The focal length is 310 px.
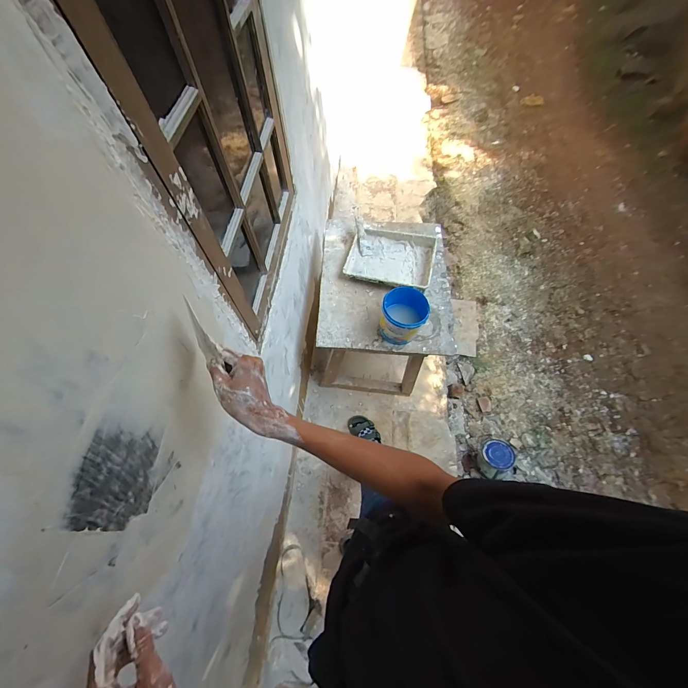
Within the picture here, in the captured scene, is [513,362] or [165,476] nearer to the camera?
[165,476]

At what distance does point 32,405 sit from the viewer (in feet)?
0.898

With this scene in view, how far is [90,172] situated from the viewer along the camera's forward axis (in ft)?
1.027

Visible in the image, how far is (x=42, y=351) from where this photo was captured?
11.03 inches

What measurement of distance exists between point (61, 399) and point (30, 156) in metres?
0.215

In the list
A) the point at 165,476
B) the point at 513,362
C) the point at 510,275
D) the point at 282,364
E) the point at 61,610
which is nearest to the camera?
the point at 61,610

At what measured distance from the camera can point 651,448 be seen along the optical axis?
66.47 inches

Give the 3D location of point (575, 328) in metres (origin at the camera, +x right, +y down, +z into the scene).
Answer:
(1.574, -0.107, 2.103)

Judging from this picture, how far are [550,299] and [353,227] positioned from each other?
5.217 ft

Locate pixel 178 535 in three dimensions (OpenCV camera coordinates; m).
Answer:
(-0.280, 0.324, 0.523)

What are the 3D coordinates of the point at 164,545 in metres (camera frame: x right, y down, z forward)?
(-0.282, 0.316, 0.485)

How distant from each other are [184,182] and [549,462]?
2005 mm

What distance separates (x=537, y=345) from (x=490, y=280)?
0.569 meters

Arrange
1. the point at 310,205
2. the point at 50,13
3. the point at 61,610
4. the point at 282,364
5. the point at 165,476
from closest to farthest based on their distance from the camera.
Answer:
the point at 50,13, the point at 61,610, the point at 165,476, the point at 282,364, the point at 310,205

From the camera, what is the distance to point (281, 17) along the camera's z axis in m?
0.881

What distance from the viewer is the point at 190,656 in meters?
0.598

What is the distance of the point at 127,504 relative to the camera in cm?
39.9

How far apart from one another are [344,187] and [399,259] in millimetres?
1401

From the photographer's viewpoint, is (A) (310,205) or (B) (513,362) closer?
(A) (310,205)

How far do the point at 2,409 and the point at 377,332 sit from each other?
1.045 meters

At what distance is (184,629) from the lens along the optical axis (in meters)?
0.568

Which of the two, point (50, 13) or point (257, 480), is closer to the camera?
point (50, 13)

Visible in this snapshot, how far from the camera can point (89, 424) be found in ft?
1.093
